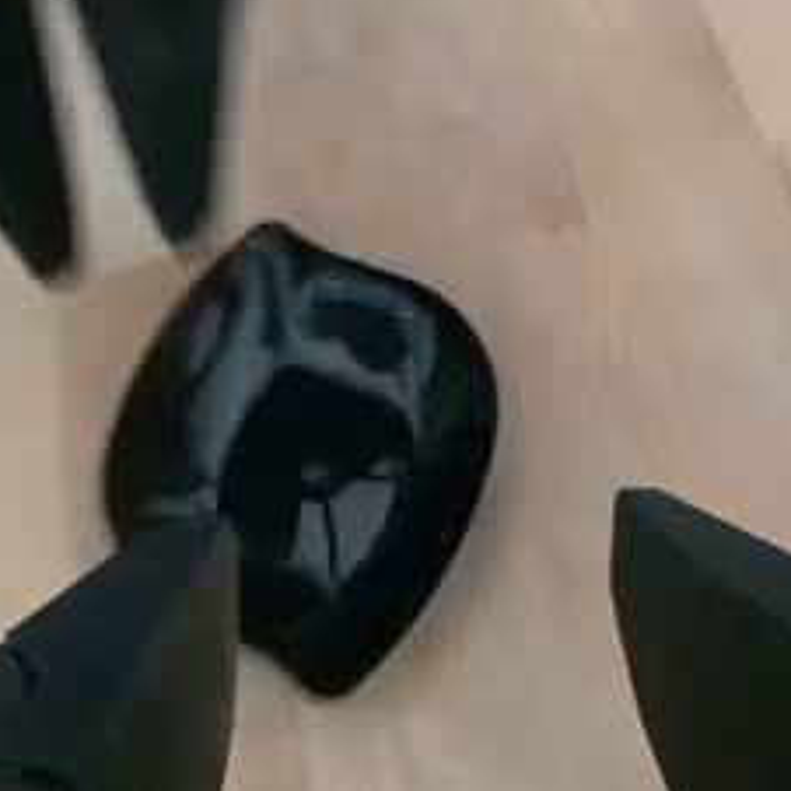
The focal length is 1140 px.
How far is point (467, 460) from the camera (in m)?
0.234
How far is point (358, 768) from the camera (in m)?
0.236
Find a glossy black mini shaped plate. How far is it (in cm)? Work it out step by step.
Pixel: (306, 428)
Edge pixels: (161, 334), (453, 552)
Apparent size = √((453 − 161)² + (552 − 334)²) = 364 px
True size ≈ 8.0 cm
Depth = focal length × true size / apparent size = 1140 × 8.0 / 364 = 25.1 cm
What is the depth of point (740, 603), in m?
0.079
